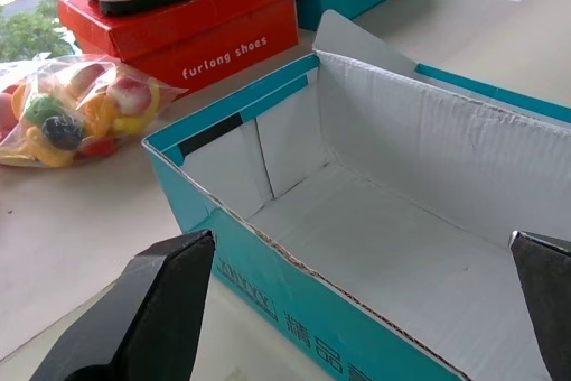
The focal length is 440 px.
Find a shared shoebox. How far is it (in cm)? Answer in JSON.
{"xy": [364, 183], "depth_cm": 29.8}
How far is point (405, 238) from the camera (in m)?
0.261
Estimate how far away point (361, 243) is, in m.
0.262
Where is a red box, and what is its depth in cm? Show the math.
Position in the image: (195, 43)
Opposite edges: (85, 52), (293, 8)
Apparent size = sqrt((293 - 85)**2 + (52 - 8)**2) = 213 px
True size ~ 19.6 cm
Depth = focal length * true size / apparent size = 440 * 19.6 / 213 = 40.5 cm
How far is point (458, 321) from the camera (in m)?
0.219
